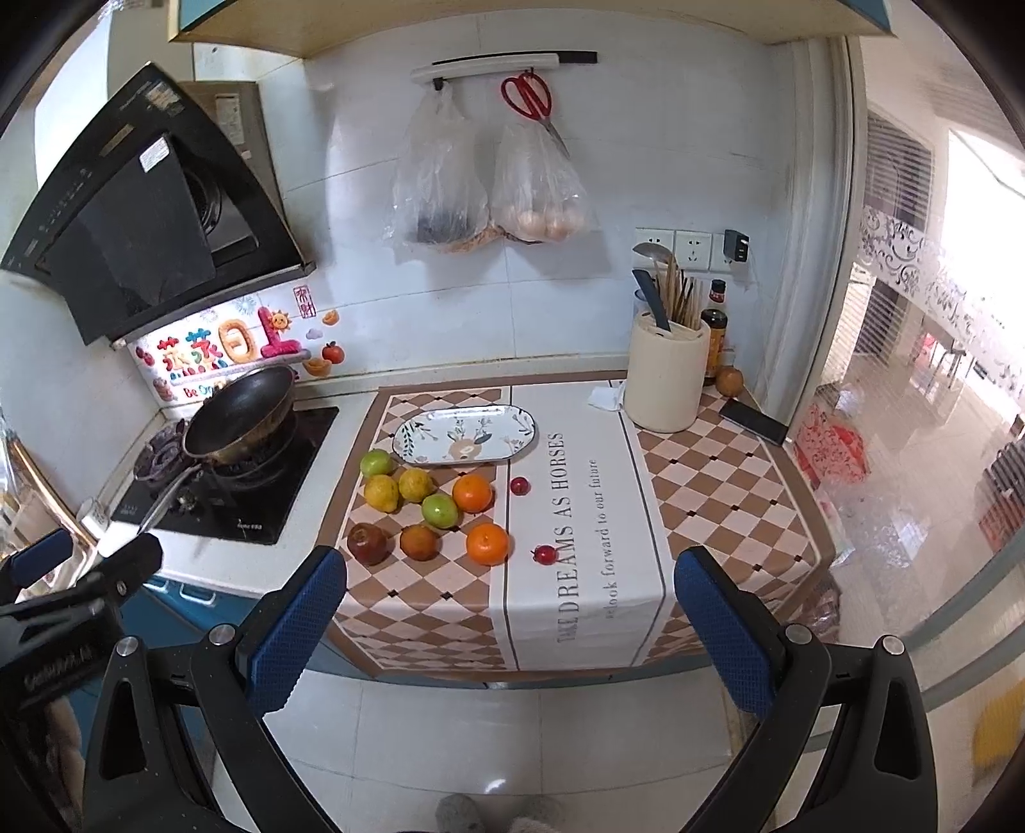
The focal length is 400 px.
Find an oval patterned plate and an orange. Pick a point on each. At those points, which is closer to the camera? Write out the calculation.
Oval patterned plate: pixel (409, 440), depth ≈ 77.5 cm
Orange: pixel (474, 491), depth ≈ 62.6 cm
Compare the depths: 62.6 < 77.5
Closer: orange
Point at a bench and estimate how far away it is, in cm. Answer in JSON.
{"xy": [360, 410], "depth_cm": 89.5}
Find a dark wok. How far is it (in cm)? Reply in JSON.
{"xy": [240, 412], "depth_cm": 80.0}
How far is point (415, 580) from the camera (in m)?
0.552
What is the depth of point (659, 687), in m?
0.996
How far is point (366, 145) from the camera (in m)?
0.570
